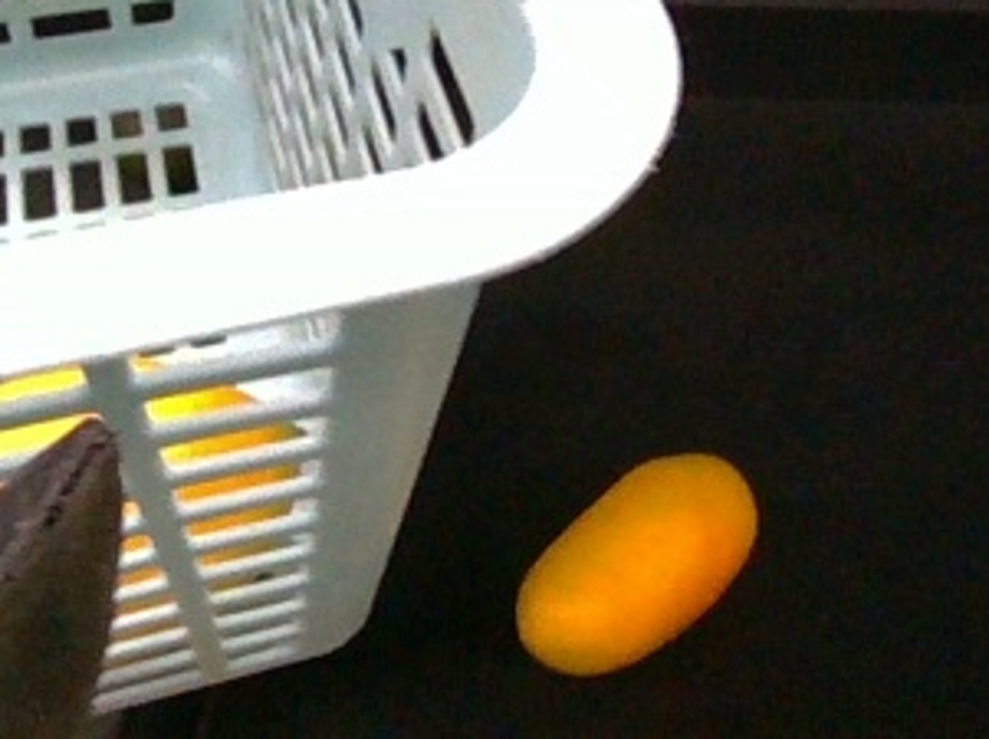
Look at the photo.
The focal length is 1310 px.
If the hand sits mid-frame, which side of it, left or right, has more room to spare because of the mango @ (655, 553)?
Left.
Would the mango have to move leftward in the picture to reach its centre?
Yes.
